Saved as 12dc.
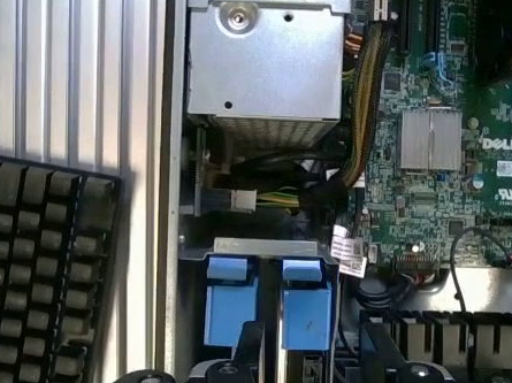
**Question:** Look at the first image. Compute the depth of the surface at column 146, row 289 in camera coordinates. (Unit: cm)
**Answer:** 35.9 centimeters

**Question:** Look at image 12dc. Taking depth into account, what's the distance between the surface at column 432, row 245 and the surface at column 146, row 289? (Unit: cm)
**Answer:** 22.3 centimeters

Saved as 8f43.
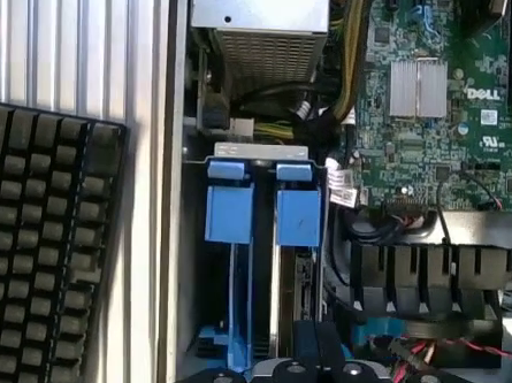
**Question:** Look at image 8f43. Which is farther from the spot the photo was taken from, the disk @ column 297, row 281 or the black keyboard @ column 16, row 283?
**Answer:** the black keyboard

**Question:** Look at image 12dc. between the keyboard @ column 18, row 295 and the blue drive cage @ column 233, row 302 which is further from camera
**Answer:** the keyboard

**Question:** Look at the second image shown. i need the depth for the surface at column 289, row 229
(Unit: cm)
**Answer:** 21.7 centimeters

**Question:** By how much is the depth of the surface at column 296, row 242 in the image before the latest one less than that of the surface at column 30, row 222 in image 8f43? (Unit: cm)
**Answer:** 15.3 centimeters

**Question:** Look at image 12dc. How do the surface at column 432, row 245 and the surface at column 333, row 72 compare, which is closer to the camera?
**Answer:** the surface at column 333, row 72

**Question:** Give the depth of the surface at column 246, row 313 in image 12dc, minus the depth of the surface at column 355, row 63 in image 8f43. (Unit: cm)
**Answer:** -8.0 centimeters

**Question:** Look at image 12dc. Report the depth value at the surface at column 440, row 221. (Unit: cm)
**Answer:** 33.1 centimeters

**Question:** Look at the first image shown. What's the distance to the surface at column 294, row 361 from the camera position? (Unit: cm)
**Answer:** 20.4 centimeters

